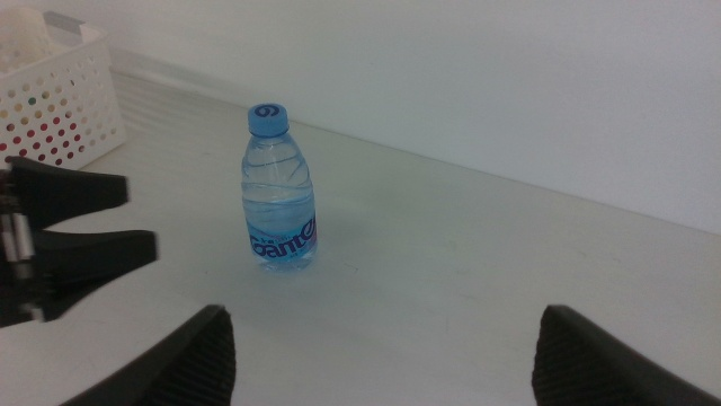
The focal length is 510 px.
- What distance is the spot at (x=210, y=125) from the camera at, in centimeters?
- Approximately 71.5 cm
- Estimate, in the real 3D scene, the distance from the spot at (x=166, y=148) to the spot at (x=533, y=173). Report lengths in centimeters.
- Approximately 46.6 cm
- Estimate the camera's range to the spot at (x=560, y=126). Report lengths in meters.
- Approximately 0.557 m
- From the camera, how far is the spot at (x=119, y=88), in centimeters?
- Approximately 80.4 cm
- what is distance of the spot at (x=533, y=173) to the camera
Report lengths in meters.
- Approximately 0.606 m
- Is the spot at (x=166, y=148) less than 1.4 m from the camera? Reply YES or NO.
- YES
